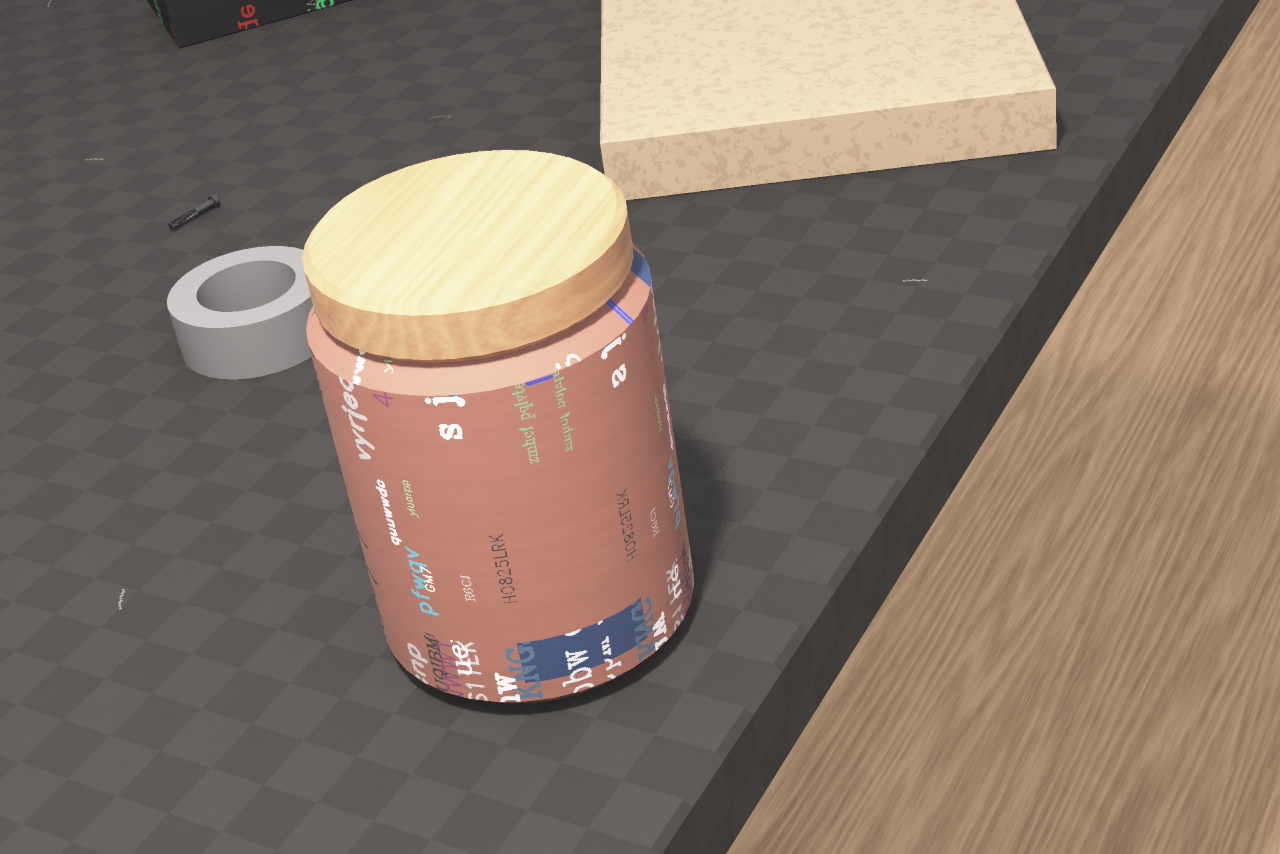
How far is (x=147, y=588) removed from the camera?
20.57 inches

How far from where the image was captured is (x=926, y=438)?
0.54 meters

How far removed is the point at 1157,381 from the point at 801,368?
1706 millimetres

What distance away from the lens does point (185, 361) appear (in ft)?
2.03

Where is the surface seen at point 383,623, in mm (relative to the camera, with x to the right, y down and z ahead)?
(-63, 48, 475)

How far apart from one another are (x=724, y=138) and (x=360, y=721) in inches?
10.76

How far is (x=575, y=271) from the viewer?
1.337ft

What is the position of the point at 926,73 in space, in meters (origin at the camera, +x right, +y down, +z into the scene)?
(0.099, -0.122, 0.671)

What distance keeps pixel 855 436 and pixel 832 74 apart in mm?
189

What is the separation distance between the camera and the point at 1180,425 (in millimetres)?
2115

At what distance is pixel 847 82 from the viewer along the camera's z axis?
67.3cm

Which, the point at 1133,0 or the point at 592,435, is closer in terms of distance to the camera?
the point at 592,435

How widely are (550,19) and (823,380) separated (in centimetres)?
31.3

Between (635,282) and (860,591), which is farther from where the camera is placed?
(860,591)

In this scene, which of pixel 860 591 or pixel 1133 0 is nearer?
pixel 860 591

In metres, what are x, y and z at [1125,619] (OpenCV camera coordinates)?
(0.468, 0.186, 1.868)

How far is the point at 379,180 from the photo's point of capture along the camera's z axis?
0.45 meters

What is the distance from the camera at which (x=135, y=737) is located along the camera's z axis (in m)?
0.47

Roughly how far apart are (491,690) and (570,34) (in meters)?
0.41

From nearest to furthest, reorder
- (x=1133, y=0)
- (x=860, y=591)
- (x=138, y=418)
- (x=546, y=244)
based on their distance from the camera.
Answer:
(x=546, y=244) → (x=860, y=591) → (x=138, y=418) → (x=1133, y=0)

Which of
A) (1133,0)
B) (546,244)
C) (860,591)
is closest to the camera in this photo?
(546,244)

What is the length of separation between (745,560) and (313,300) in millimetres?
139

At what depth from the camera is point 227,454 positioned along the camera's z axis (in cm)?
57.2
